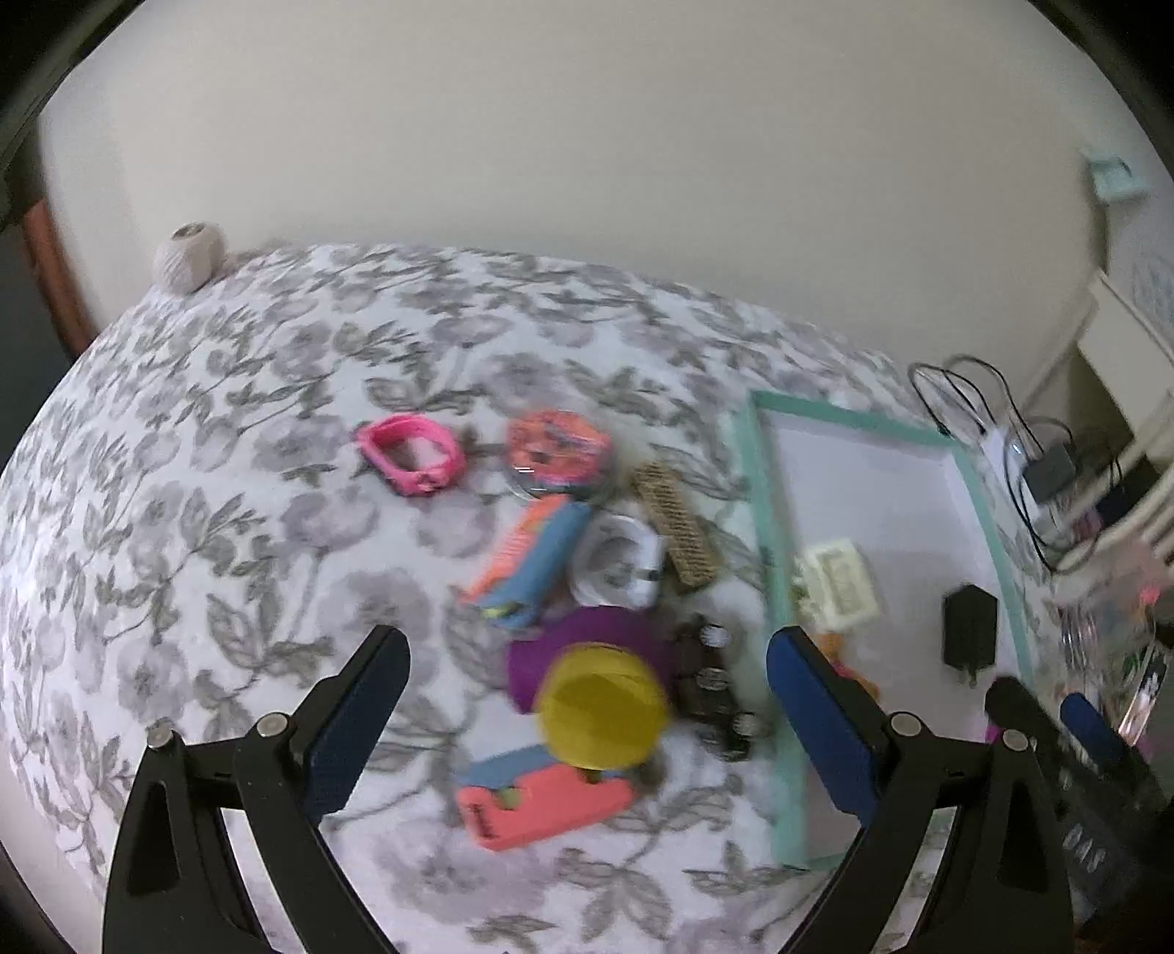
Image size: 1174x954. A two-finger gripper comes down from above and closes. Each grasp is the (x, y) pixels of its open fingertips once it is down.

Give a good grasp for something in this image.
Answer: [[371, 490], [453, 423]]

